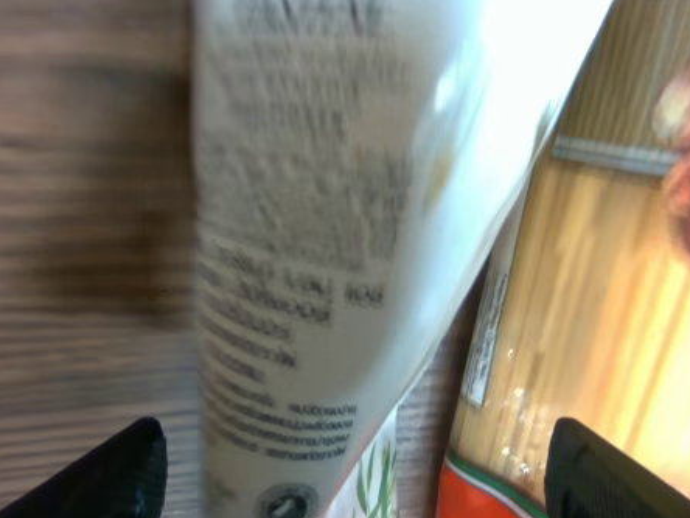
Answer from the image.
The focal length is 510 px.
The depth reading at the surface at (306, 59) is 6.4cm.
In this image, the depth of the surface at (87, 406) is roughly 12.2cm.
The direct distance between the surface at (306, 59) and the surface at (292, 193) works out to 1.7cm.
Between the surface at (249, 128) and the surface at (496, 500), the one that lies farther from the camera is the surface at (496, 500).
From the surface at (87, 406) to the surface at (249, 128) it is 9.1cm.
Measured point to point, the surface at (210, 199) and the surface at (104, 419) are 8.0cm apart.
